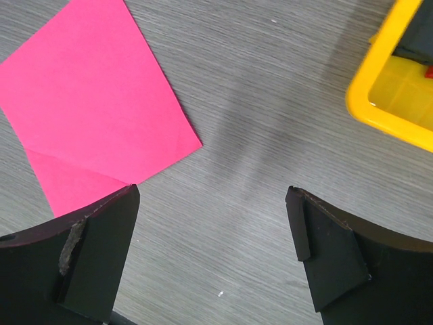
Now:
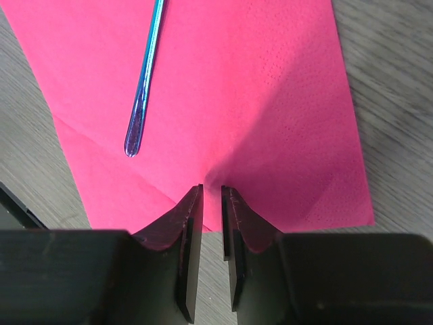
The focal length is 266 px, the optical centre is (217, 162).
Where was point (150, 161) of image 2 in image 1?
[92, 157]
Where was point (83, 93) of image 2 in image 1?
[48, 129]
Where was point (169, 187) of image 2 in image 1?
[105, 169]
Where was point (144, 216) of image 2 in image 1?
[91, 196]
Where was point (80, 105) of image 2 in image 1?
[46, 136]
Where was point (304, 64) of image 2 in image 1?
[154, 90]
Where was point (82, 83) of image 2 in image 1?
[47, 123]
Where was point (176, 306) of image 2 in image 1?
on the gripper
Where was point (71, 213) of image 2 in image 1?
[35, 222]
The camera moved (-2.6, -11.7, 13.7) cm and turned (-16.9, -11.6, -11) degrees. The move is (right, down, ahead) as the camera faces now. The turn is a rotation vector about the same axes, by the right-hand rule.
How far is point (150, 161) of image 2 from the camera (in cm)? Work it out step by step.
Same point in image 1: (92, 157)
Lens distortion: small
Corrected for the turn = (92, 157) rotated by (16.9, 11.6, 11) degrees = (158, 60)
Parallax in y = 60 − 161 = -101 px
Pixels from centre = 60 − 162 = -102 px
Depth = (focal length × move down − pixels from centre × move ahead) / parallax = (266 × (-11.7) − (-102) × 13.7) / (-101) = (-3112.2 − (-1397.4)) / (-101) = -1714.8 / (-101) = 17.0 cm
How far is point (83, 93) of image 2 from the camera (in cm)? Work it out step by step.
Same point in image 1: (48, 129)
Lens distortion: small
Corrected for the turn = (48, 129) rotated by (16.9, 11.6, 11) degrees = (120, 24)
Parallax in y = 24 − 93 = -69 px
Pixels from centre = 24 − 162 = -138 px
Depth = (focal length × move down − pixels from centre × move ahead) / parallax = (266 × (-11.7) − (-138) × 13.7) / (-69) = (-3112.2 − (-1890.6)) / (-69) = -1221.6 / (-69) = 17.7 cm
